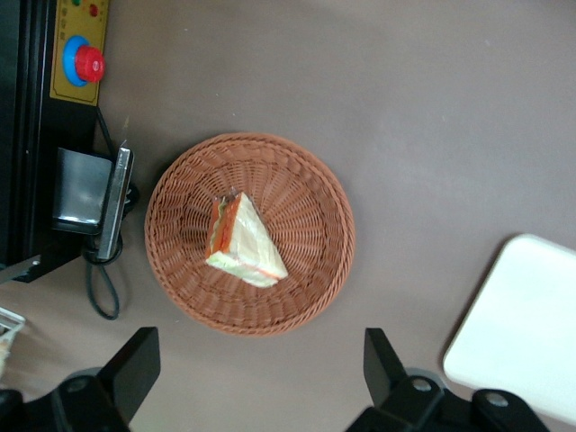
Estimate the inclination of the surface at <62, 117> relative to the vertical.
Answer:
2 deg
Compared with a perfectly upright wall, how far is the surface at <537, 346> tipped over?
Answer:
89 deg
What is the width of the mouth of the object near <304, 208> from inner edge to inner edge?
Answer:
10.8 inches
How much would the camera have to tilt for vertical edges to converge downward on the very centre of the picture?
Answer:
12 deg
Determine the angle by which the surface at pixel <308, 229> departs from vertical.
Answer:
88 deg
